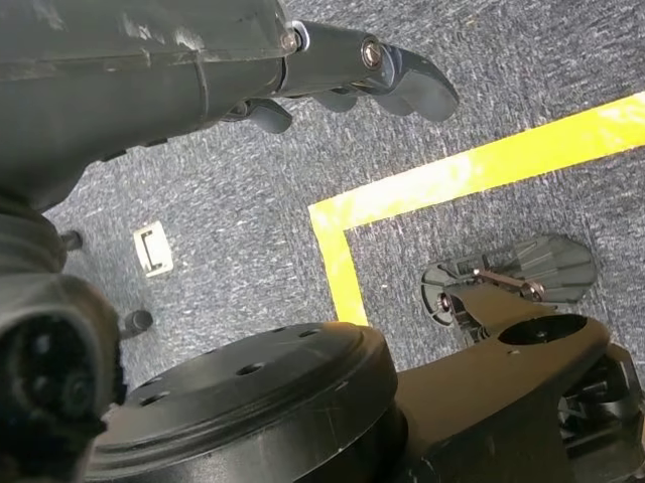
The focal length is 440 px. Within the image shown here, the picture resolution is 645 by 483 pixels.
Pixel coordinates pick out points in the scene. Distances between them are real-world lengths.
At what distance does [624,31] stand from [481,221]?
0.276m

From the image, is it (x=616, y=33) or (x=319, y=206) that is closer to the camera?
(x=616, y=33)

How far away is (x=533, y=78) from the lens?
0.532 metres

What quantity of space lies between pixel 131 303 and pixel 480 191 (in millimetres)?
857

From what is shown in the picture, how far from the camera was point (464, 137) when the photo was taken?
23.01 inches

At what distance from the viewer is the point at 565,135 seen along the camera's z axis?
20.46 inches

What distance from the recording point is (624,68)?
18.95 inches

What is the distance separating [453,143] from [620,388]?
462mm

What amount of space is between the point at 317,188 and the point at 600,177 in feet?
1.345

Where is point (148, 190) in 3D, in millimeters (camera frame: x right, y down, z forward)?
(-382, -113, 982)

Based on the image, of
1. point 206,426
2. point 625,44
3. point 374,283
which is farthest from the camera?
point 374,283

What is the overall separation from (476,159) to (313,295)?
0.361 metres

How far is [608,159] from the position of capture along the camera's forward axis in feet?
1.638

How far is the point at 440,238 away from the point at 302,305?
0.963 feet

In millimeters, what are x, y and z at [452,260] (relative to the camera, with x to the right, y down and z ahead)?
(185, 26, 609)

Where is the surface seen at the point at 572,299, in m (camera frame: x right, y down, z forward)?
(0.316, 0.073, 0.528)

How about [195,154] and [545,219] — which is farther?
[195,154]

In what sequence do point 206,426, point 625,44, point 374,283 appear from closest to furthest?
point 206,426 < point 625,44 < point 374,283

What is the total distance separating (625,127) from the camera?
1.594ft

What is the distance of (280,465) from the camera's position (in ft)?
0.353

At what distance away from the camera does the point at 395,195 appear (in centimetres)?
64.9

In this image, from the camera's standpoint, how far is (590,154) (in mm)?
508
